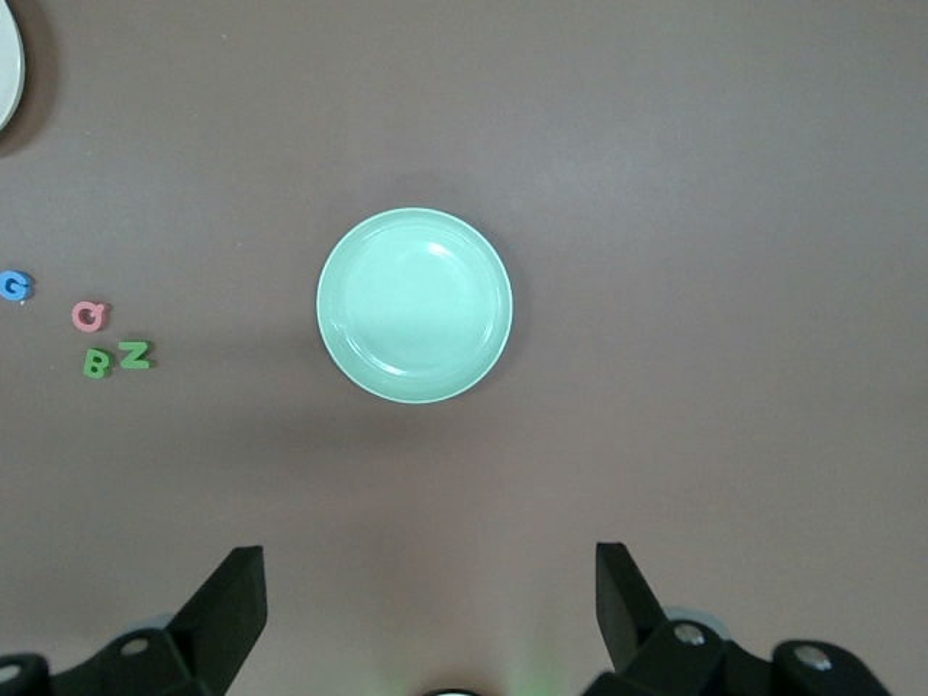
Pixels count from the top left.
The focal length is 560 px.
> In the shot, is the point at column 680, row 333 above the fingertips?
yes
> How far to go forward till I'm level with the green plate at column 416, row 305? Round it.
~43 centimeters
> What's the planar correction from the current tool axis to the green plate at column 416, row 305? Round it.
left: 4 centimeters, then up: 6 centimeters
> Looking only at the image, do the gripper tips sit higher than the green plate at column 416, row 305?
no
